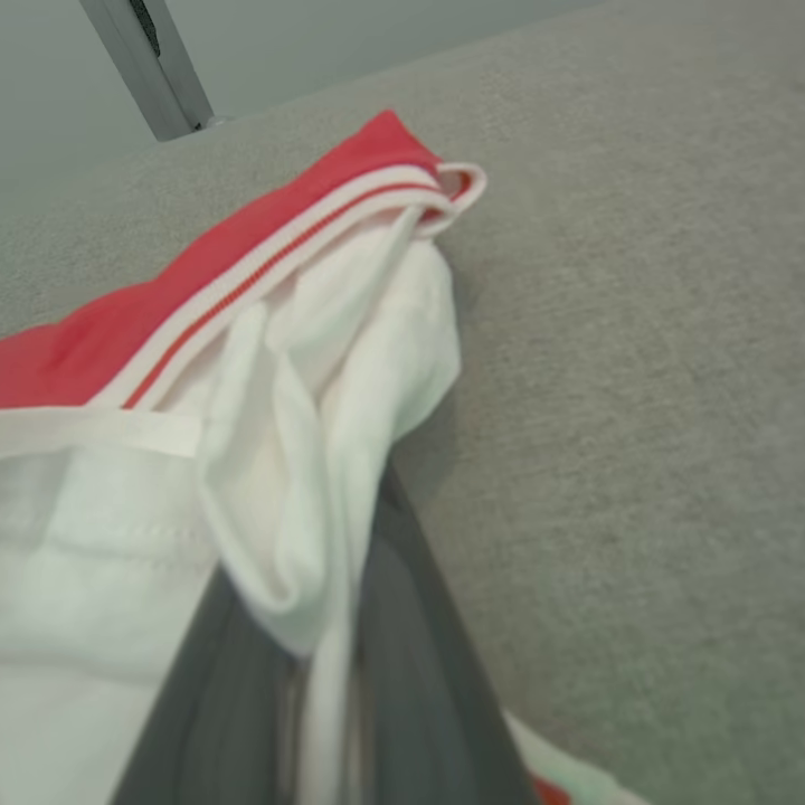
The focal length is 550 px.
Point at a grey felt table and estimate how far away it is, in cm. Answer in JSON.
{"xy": [739, 337], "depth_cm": 11.4}
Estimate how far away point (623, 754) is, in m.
0.079
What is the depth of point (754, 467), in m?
0.098
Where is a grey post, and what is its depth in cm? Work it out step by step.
Position in the image: (147, 56)
Opposite edges: (121, 76), (182, 42)
Size in pixels = √((182 − 121)² + (76 − 42)²) = 70 px
True size ≈ 6.5 cm
Depth = focal length × true size / size in pixels = 550 × 6.5 / 70 = 51.1 cm
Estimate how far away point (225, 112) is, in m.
0.545
